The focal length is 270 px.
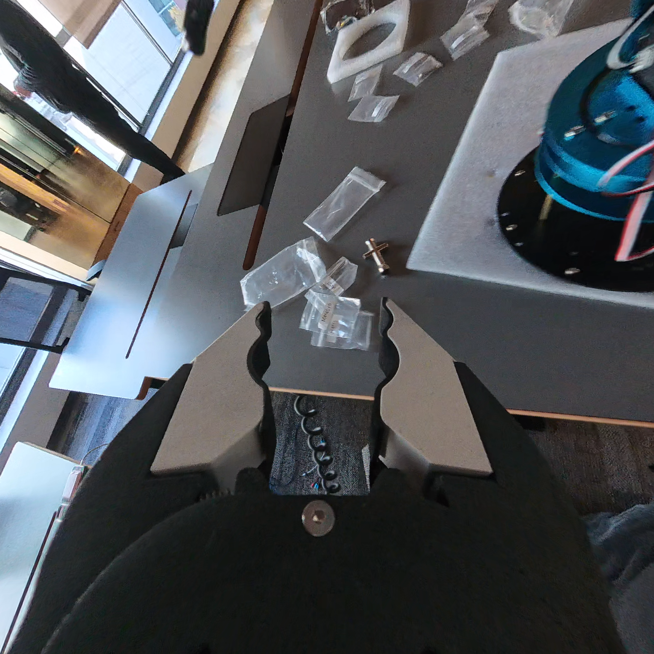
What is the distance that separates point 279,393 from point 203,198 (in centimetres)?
118.6

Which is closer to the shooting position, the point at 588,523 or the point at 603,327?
the point at 603,327

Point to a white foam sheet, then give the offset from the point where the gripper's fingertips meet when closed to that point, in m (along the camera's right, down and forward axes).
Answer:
[470, 198], offset (0.135, -0.106, 0.104)

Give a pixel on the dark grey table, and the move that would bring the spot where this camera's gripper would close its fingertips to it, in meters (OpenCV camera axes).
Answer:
(478, 361), offset (0.116, 0.040, 0.056)

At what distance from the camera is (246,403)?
7.8 centimetres

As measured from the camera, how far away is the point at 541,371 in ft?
0.62

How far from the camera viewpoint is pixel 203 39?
4.52 inches

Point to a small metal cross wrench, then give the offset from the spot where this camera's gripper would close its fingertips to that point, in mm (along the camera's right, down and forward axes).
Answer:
[375,254], offset (50, -59, 124)

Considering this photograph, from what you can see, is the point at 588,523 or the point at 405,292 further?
the point at 588,523

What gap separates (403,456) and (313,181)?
15.27 inches

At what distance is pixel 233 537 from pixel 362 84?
1.749 feet

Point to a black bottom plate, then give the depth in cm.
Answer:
(552, 244), 20.5 cm

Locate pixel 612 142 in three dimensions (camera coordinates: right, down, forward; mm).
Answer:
(151, -98, 145)

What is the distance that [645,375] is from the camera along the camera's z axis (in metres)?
0.17

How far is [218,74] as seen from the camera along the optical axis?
12.698 feet

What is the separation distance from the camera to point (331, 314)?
27.5 centimetres

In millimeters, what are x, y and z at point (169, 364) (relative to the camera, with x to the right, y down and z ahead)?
(-213, 51, 372)

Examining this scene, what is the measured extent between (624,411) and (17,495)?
1.82 m

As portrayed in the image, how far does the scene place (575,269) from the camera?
192 millimetres

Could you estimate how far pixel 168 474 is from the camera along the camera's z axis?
0.06 metres

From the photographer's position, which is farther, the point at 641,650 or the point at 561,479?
the point at 561,479
